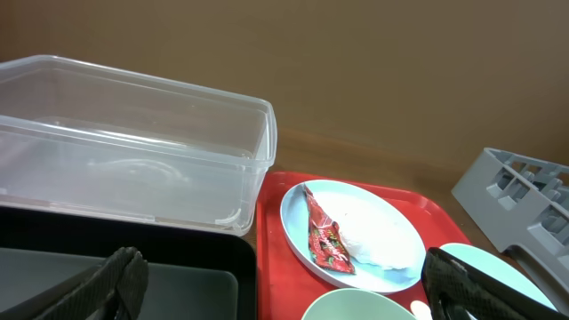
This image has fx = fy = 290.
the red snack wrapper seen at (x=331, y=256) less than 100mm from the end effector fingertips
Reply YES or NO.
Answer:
NO
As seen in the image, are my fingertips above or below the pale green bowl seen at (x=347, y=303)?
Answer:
above
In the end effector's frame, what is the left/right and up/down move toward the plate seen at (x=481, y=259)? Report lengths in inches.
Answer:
right 8.9in, down 6.8in
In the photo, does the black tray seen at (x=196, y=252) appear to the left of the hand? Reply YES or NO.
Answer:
YES
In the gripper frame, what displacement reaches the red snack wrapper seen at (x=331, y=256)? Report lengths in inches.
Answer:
right 2.0in, down 6.5in, forward 6.7in
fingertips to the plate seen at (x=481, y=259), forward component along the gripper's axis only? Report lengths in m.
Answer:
0.174m
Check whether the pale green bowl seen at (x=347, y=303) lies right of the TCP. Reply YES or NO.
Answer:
YES
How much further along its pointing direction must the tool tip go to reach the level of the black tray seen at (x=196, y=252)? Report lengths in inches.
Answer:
5.4in
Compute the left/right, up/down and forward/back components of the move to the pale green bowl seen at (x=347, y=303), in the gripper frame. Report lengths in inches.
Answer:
right 2.2in, down 6.1in, forward 4.1in
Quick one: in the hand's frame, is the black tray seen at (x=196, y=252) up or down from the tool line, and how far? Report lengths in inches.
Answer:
down 5.0in
